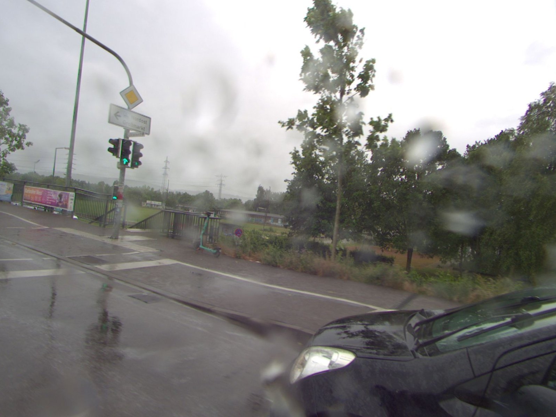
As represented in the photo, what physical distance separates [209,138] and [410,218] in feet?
79.9

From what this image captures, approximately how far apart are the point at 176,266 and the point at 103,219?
7.52 metres

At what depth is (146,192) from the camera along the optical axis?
11.9 metres

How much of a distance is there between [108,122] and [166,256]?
470cm

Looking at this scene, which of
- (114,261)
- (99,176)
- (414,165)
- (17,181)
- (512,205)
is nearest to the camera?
(114,261)

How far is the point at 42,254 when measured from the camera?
7807mm

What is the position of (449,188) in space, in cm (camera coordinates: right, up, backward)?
(1663, 189, -3331)

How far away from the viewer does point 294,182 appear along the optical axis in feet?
124

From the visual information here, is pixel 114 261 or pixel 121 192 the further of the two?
pixel 121 192

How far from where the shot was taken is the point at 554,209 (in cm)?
2545

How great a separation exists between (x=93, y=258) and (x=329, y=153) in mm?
7243

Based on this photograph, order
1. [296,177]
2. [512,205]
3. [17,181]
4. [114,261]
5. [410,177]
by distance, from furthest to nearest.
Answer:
1. [296,177]
2. [410,177]
3. [512,205]
4. [17,181]
5. [114,261]

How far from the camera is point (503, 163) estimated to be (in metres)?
32.0

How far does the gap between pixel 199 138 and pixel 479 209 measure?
28.2 metres

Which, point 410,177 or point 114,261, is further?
point 410,177

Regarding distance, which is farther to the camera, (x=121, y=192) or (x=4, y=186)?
(x=4, y=186)

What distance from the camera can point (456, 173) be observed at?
31.9m

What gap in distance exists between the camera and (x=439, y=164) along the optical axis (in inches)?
1458

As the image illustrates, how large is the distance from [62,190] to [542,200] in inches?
1219

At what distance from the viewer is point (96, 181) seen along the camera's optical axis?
11000 millimetres

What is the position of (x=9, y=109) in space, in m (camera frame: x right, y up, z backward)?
(-18.10, 6.39, -23.24)

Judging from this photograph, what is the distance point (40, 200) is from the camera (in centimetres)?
1687

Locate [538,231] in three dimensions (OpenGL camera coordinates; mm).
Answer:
(19539, -1690, -25746)
